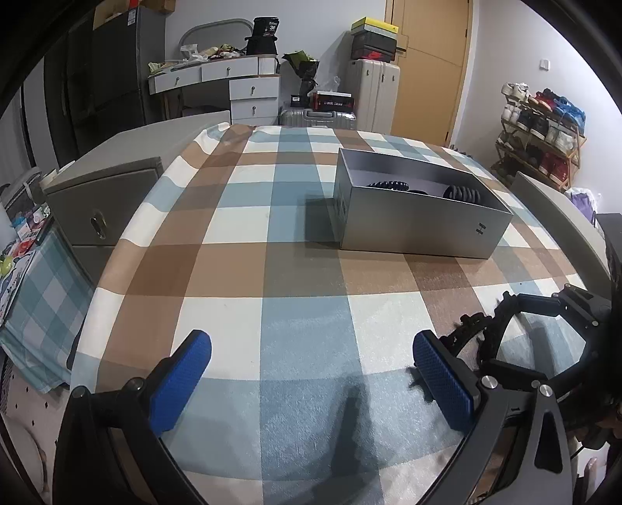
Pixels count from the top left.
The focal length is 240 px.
- What's the camera's distance to the white dresser at pixel (241, 89)? Reply in plain English.
- Somewhere near 1236 mm.
- What is the distance between the camera and the combs at pixel (472, 328)? Reply in plain English.
- About 143 mm.
- is the camera less than 500 mm away from the box at pixel (420, 227)
- Yes.
- What depth would a depth sensor at the camera report for the surface at (186, 148)? Reply in plain English.
- Roughly 324 mm from the viewpoint.
- From the viewpoint of this shot, is the surface at (355, 394) under 290 mm away?
- Yes.
